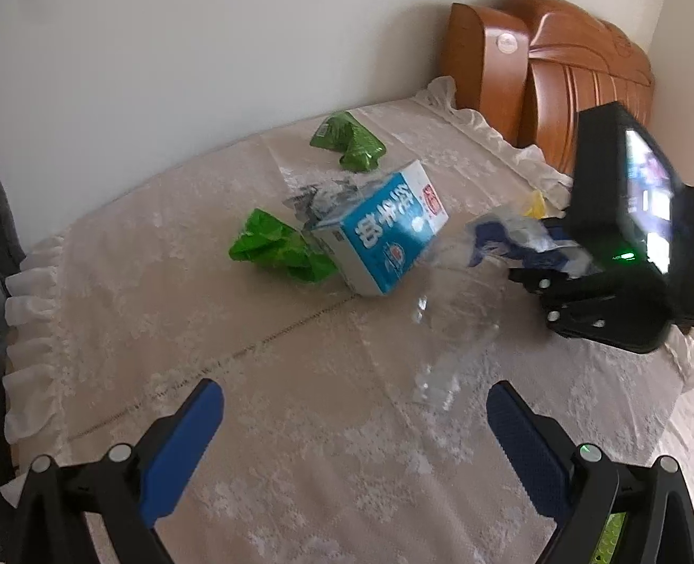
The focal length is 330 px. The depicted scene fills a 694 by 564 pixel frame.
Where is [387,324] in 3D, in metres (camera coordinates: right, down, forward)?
(0.032, 0.033, 0.253)

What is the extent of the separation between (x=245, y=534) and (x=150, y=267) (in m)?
0.254

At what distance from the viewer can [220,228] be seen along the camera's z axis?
0.312 m

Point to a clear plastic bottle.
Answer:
(450, 324)

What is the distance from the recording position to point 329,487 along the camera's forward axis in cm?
18.3

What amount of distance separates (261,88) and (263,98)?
0.054ft

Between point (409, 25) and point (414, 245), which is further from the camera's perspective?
point (409, 25)

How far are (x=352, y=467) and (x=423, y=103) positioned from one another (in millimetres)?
524

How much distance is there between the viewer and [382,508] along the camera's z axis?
17.4cm

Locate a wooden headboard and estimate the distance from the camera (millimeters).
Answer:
(572,70), 473 millimeters

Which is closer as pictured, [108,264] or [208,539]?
[208,539]

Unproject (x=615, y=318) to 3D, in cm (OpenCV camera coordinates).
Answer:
(15.6, 1.9, 14.1)

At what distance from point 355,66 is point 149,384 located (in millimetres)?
481

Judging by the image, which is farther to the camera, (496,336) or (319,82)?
(319,82)

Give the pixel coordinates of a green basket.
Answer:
(601, 551)

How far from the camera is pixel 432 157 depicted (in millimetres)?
381

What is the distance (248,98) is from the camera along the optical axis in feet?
1.233

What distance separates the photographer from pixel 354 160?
13.97 inches

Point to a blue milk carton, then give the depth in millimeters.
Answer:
(387, 234), 234 millimeters

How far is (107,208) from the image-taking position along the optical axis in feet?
1.117

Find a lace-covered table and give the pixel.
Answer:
[265,376]

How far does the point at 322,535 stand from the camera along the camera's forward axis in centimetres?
16.3
